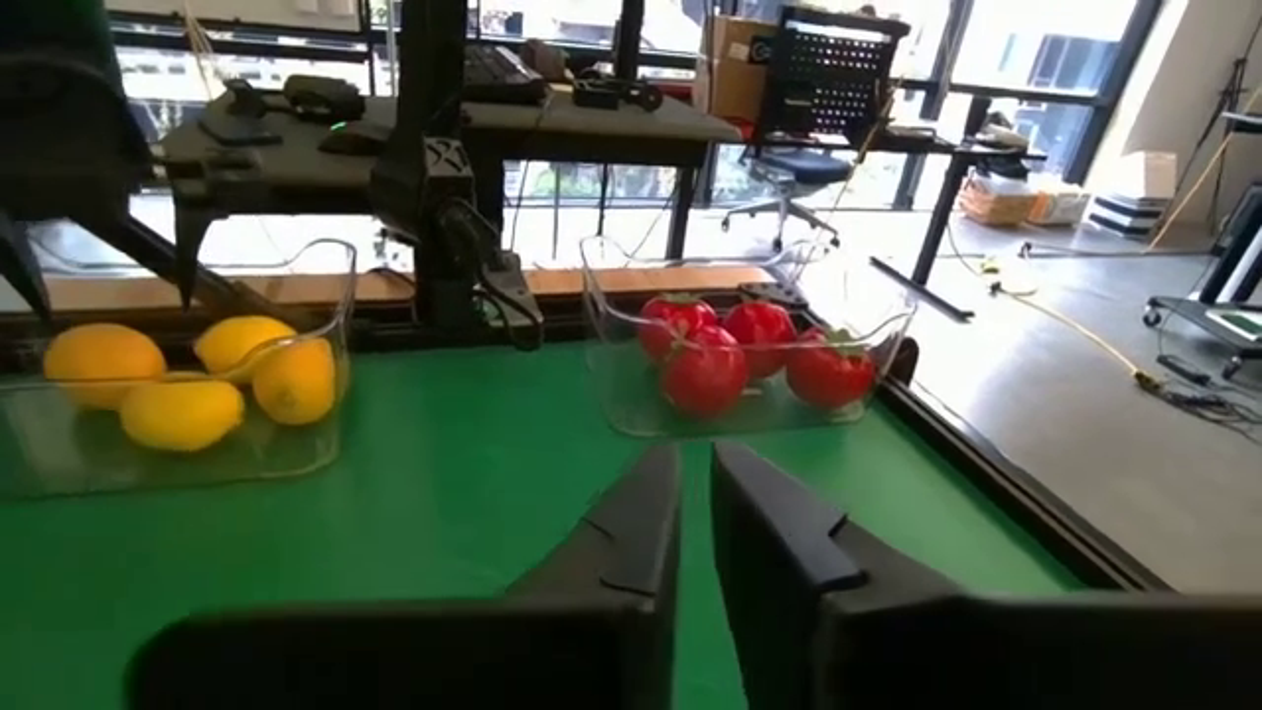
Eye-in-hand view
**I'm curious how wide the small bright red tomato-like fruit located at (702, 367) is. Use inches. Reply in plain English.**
2.7 in or so.

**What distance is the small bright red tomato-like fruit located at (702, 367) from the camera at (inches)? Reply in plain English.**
I'd say 19.1 in.

